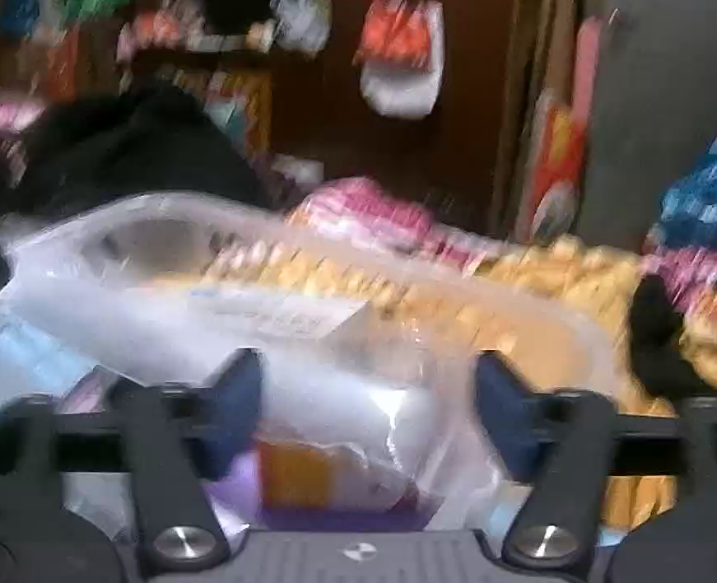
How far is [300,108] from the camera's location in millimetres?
2610

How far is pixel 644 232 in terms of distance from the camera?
2.433m

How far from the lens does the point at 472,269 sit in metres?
1.218

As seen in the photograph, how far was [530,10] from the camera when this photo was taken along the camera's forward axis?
2193mm

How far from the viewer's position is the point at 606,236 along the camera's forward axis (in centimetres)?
250.5

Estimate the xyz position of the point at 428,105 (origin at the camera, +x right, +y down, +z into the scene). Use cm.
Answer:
(27.0, -71.3, 227.8)

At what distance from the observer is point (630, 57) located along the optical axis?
2190mm

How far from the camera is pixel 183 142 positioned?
1374 mm

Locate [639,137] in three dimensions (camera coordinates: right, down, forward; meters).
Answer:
(1.173, -0.620, 2.306)

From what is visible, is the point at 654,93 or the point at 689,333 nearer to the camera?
the point at 689,333

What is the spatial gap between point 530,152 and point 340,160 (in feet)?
2.669

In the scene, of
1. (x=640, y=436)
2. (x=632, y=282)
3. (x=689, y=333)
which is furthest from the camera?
(x=632, y=282)

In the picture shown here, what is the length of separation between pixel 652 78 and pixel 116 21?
8.426 ft

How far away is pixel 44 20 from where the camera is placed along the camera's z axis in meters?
2.571

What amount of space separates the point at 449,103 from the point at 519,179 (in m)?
0.443

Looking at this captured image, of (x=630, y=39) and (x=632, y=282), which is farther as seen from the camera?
(x=630, y=39)

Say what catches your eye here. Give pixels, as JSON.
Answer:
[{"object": "crumpled clear bag", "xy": [377, 431]}, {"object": "bin", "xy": [295, 292]}]

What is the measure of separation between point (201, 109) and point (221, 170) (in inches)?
7.17
